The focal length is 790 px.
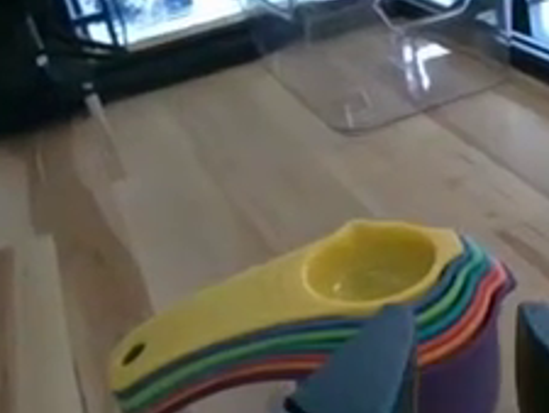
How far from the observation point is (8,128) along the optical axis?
2.371 ft

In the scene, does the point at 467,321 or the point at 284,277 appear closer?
the point at 467,321

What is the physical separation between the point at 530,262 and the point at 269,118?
0.965 feet

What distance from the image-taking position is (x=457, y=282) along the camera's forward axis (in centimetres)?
28.2

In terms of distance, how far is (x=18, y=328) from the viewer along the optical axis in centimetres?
45.4

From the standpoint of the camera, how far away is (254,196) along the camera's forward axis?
527mm

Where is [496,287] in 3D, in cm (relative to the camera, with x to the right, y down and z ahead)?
(8.4, 3.0, 29.1)

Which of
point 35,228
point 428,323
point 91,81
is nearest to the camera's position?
point 428,323

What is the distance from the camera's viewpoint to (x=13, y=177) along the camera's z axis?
0.639m

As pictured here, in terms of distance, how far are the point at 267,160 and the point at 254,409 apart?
249 millimetres

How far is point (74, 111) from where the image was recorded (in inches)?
28.93

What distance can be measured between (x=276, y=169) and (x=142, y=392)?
11.17 inches

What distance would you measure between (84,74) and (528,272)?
1.581ft

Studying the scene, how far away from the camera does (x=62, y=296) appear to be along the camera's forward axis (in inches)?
18.55

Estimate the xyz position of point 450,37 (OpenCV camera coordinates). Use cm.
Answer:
(13.9, -13.3, 61.2)

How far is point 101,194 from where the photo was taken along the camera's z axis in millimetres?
579

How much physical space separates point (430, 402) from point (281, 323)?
60 mm

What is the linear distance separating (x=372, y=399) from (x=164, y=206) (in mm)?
474

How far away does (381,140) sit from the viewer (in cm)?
55.6

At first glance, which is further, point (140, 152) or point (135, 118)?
point (135, 118)

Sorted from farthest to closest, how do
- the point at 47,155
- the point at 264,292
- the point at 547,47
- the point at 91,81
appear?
1. the point at 91,81
2. the point at 47,155
3. the point at 547,47
4. the point at 264,292

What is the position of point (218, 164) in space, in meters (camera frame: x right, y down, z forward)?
(-0.038, -0.030, 0.582)

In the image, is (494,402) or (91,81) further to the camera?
(91,81)
